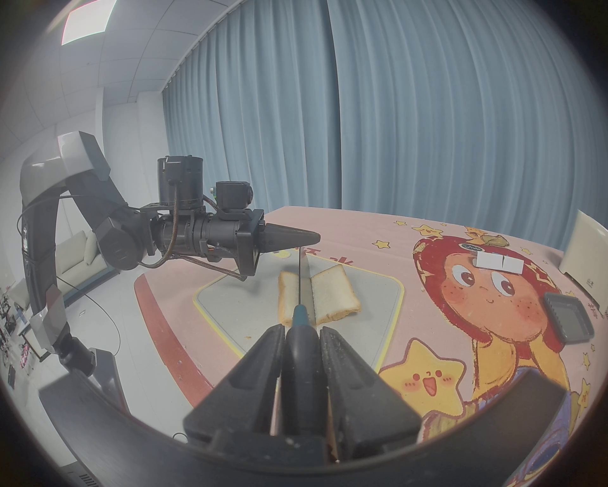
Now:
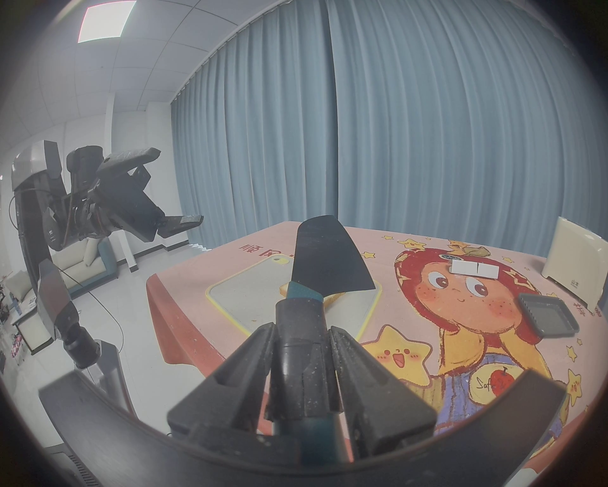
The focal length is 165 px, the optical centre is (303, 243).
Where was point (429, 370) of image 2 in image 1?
[463, 395]
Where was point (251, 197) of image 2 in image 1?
[249, 182]
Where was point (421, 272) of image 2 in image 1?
[444, 265]
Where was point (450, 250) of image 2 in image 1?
[469, 238]
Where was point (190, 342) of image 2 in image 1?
[174, 364]
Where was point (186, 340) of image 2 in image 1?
[171, 361]
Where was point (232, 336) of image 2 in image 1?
[223, 358]
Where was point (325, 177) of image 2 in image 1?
[327, 157]
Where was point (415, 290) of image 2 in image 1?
[441, 289]
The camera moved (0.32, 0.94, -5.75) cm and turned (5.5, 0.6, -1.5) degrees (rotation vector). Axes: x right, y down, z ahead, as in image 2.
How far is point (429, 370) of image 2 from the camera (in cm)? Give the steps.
Same point in image 1: (463, 395)
Lens distortion: too large to triangulate
Depth ≈ 11.5 cm
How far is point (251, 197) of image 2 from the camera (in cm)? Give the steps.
Same point in image 1: (249, 182)
Lens distortion: small
Corrected for the turn = (249, 182) rotated by (-5.5, -0.6, 1.5) degrees = (250, 198)
Shift in x = 250 - 251 = -1 px, too small to triangulate
Depth ≈ 156.5 cm
